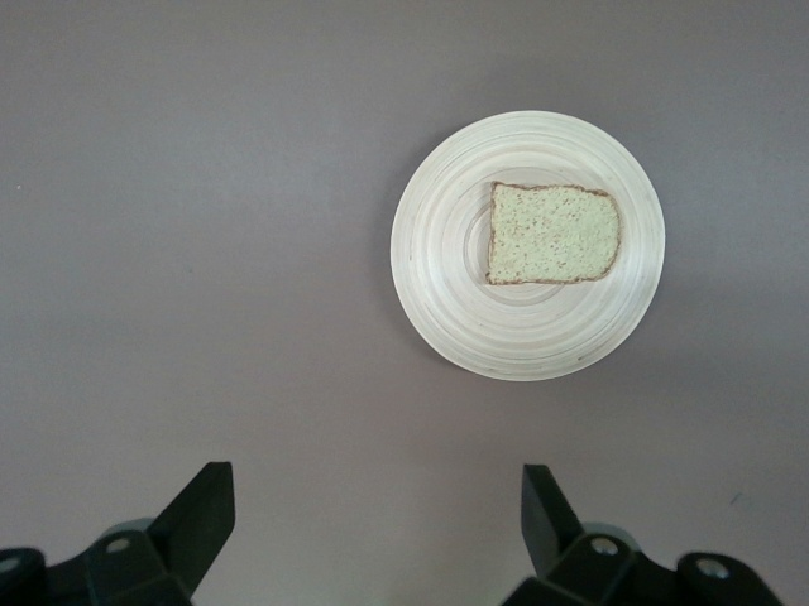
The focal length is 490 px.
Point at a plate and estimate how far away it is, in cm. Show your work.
Pixel: (521, 331)
Edge pixels: (391, 246), (664, 246)
Size in pixels = 664 - 391 = 273 px
Physical size: about 30.1 cm
Depth = focal length * physical size / size in pixels = 490 * 30.1 / 273 = 54.0 cm
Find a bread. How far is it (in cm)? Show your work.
Pixel: (554, 232)
Edge pixels: (490, 233), (620, 239)
Size in pixels = sqrt((620 - 490)^2 + (239 - 233)^2) = 130 px
Physical size: about 14.2 cm
Depth = focal length * physical size / size in pixels = 490 * 14.2 / 130 = 53.5 cm
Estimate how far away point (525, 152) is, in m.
0.542
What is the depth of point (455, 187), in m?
0.557
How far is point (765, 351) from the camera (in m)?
0.587
